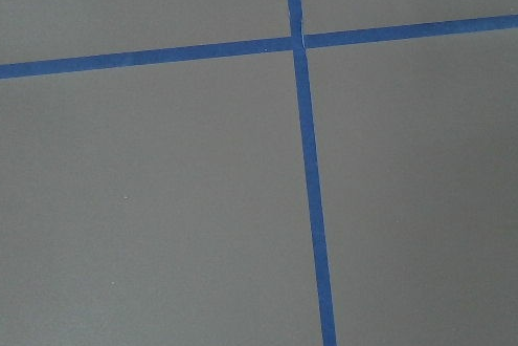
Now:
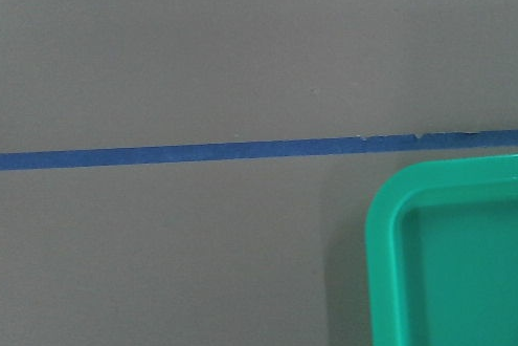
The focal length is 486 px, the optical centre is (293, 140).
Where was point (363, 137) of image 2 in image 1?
out of view
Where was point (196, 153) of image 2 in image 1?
[481, 25]
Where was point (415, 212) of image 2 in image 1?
out of view
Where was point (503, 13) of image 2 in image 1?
out of view
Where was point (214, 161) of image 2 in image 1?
[495, 31]
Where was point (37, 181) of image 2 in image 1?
[359, 53]
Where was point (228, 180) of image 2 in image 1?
[507, 45]
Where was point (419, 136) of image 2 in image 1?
out of view
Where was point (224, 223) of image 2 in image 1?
[506, 79]
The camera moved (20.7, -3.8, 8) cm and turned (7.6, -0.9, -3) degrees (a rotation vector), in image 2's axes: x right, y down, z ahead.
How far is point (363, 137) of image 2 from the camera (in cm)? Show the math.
Match in image 1: out of view, so can't triangulate
Depth ≈ 29.2 cm
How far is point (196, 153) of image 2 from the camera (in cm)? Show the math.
Match in image 1: (481, 25)
Lens distortion: small
Without the rotation = (481, 25) rotated by (-7.6, 0.9, 3) degrees = (490, 101)
Shift in x = 490 - 196 = 294 px
Pixels from centre = 490 - 293 = 197 px
Depth = (focal length × move right - pixels from centre × move ahead) / shift = (486 × 20.7 - 197 × 8) / 294 = (10060.2 - 1576) / 294 = 8484.2 / 294 = 28.9 cm
